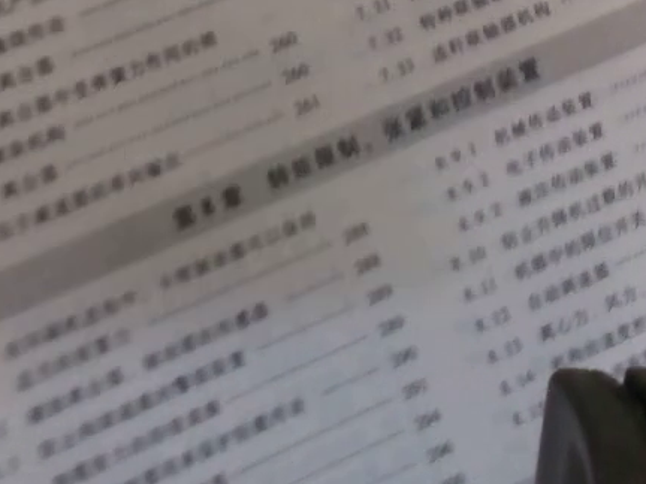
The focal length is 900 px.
[request] depth of the surface at (561, 332)
Give it in inches.
[reply] Approximately 7.3in.
[request] the surface at (588, 410) further than 2in from cam
Reply YES or NO.
[reply] YES.
[request] Taking depth into account, what's the distance between the surface at (561, 332) and the surface at (637, 203), in inches?
[reply] Approximately 1.2in.
[request] Checking: how far is the surface at (637, 203) from my camera right now, in inches?
[reply] Approximately 7.4in.
[request] distance camera the surface at (458, 214)
Give it in inches.
[reply] Approximately 7.1in.
[request] I'm wondering how far the surface at (377, 302) is from the surface at (588, 410). Give it in inches.
[reply] Approximately 3.0in.
